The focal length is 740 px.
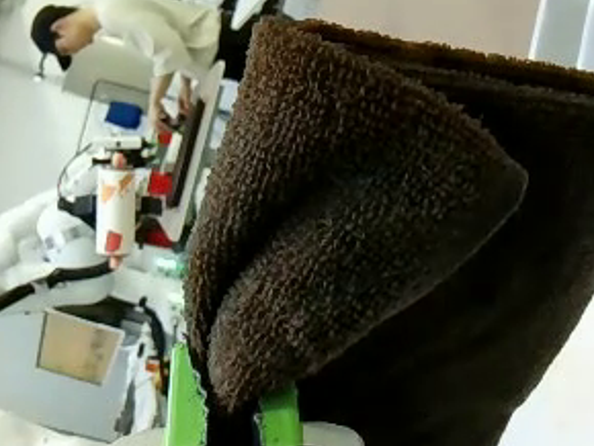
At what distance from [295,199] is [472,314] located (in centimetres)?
4.0

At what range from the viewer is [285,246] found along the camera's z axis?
0.388 feet

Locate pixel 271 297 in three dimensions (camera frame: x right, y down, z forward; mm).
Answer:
(-4, 12, 119)

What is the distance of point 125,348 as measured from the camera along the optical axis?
10.712 ft

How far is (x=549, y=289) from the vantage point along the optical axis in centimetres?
12.9

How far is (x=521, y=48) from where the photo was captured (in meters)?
0.497

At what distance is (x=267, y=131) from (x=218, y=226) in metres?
0.018

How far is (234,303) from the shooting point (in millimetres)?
122

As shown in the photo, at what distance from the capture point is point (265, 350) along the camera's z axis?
12.0 cm

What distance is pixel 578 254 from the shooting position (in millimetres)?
126

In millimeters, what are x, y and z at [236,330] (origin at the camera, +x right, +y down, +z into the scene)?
(-10, 18, 121)

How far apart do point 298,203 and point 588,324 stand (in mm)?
286

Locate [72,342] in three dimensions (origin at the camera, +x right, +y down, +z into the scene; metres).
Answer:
(-0.997, 0.551, 3.241)

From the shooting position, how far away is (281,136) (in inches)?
4.51

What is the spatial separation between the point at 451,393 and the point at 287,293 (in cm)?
4.3

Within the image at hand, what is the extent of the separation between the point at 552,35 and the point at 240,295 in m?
0.358

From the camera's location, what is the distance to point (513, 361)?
0.136m

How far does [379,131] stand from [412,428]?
62mm
